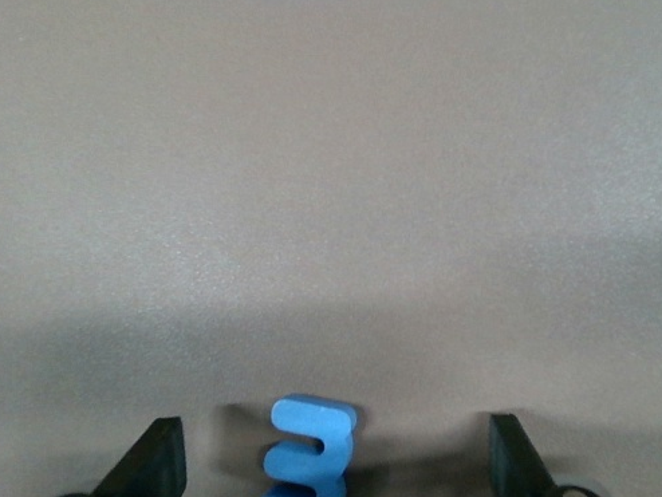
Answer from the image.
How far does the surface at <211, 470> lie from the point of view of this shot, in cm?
16.7

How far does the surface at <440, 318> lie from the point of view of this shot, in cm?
15.4

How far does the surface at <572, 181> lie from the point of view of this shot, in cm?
14.8

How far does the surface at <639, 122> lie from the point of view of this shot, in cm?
14.4

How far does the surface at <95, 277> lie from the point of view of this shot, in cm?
18.1

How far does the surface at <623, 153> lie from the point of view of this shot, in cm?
14.5

